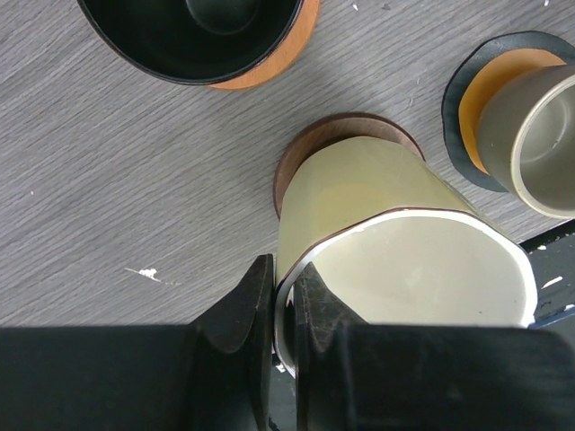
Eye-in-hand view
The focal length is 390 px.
Q: What distance separates the surface at <86, 197> from the camera? Answer in a sentence.
A: The surface at <86, 197> lies at roughly 23.0 cm from the camera.
Q: What is the true 3D distance from the surface at <247, 219> to the surface at <515, 250>? Answer in a sentence.
A: A straight line from the surface at <247, 219> to the surface at <515, 250> would be 15.6 cm long.
Q: Give me the depth of the surface at <270, 225>. Answer in a sentence.
A: Relative to the camera, the surface at <270, 225> sits at a depth of 24.0 cm.
